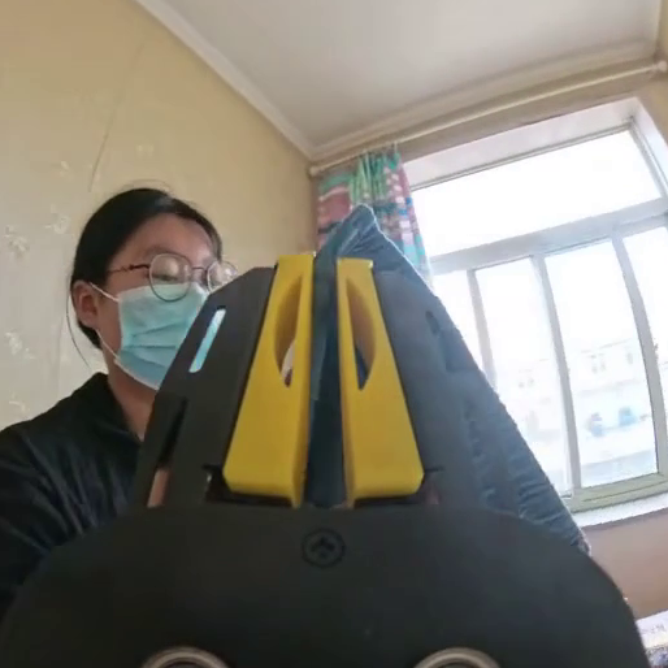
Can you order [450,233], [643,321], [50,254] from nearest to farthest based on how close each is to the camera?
1. [50,254]
2. [643,321]
3. [450,233]

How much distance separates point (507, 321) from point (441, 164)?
105.4 cm

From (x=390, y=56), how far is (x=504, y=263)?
134.7cm

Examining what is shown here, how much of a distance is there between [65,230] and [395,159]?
70.83 inches

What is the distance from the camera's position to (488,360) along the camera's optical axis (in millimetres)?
1918

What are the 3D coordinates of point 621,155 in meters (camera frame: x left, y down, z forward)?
(-1.805, -1.003, 1.648)

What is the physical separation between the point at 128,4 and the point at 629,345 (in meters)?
2.91

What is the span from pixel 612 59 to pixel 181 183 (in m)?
2.54

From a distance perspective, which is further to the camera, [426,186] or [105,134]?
[426,186]

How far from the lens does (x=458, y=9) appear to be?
4.209ft

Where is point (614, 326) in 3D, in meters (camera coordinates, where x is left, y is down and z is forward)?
(-1.472, 0.024, 1.604)

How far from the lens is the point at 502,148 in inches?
75.41

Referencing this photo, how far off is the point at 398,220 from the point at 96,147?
5.004ft

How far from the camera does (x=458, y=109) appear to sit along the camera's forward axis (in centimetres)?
186.8

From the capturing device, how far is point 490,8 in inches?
49.48

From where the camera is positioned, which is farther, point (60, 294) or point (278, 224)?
point (278, 224)

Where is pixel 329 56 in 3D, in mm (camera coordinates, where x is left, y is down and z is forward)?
(16, -1479, 1586)

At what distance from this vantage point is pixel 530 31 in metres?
1.37

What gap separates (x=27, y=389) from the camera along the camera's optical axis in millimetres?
744

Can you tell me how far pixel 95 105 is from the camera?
91.8 cm

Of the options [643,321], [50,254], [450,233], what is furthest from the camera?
[450,233]

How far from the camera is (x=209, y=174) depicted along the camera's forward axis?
1.44 metres

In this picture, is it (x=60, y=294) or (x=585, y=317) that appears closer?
(x=60, y=294)
